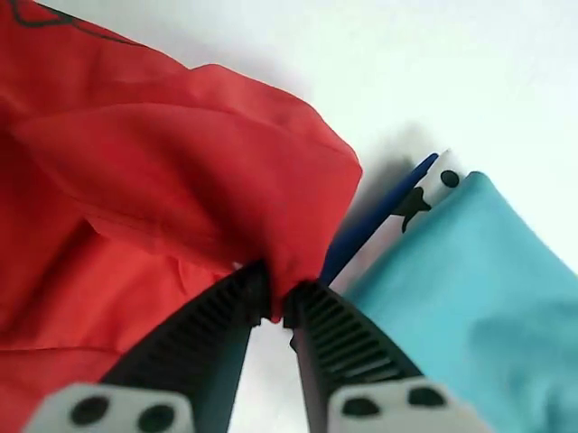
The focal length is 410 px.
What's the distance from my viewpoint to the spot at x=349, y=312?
10.8 centimeters.
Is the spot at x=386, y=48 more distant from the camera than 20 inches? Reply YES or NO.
NO.
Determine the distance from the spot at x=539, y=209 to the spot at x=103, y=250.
28.8 centimeters.
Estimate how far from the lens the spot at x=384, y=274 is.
21.1 centimeters.
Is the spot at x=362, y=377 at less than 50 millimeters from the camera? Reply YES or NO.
NO.
